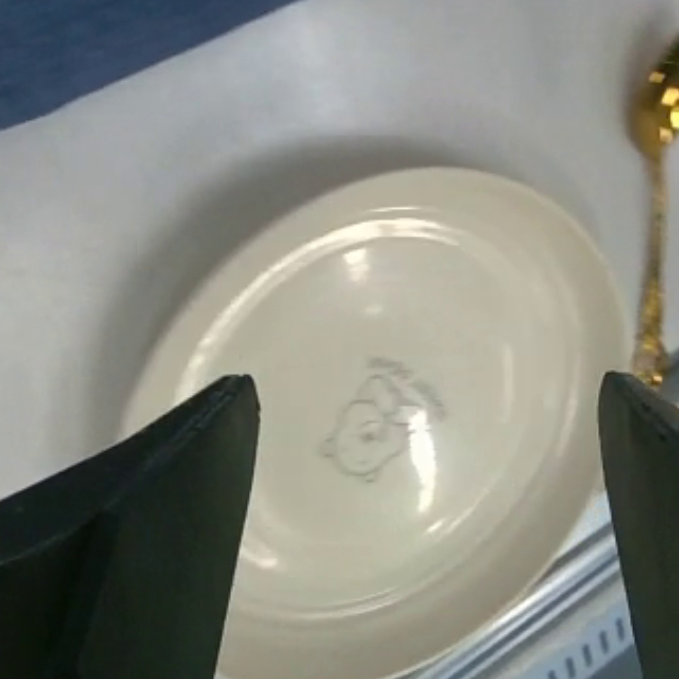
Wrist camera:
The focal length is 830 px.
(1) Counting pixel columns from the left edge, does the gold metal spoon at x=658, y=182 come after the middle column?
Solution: yes
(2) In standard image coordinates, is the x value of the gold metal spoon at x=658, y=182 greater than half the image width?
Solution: yes
